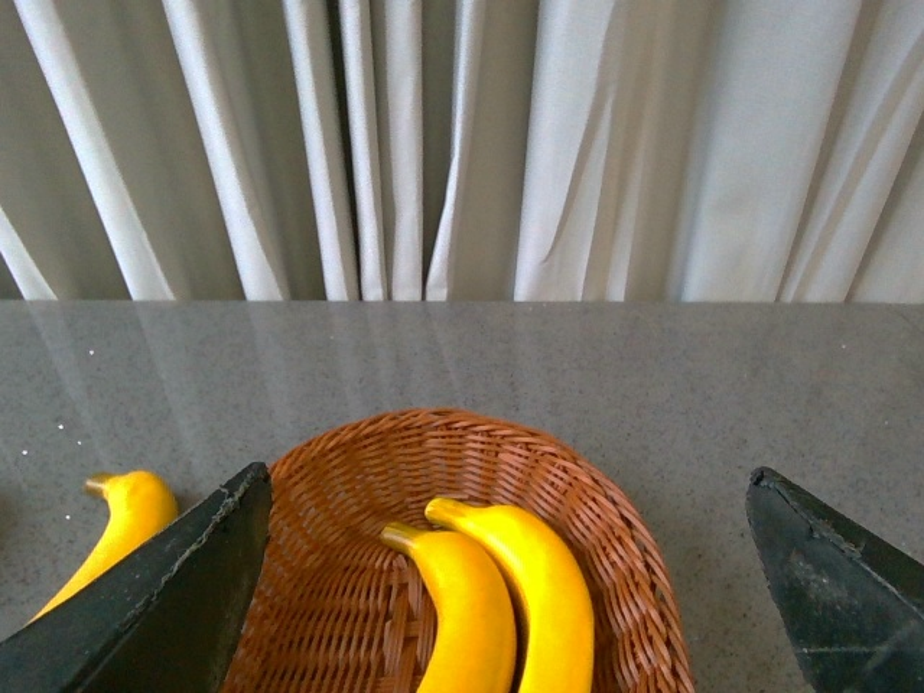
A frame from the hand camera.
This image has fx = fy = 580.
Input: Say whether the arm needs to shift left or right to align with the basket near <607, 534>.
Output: Looks like right.
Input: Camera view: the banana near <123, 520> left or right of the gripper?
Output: Left, judging by the image.
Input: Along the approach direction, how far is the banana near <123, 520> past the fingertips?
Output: Close to 17.6 cm.
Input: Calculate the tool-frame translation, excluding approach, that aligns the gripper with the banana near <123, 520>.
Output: Move 21.8 cm left and 19.5 cm down.
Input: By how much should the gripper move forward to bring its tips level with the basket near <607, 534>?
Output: Roughly 14.6 cm.
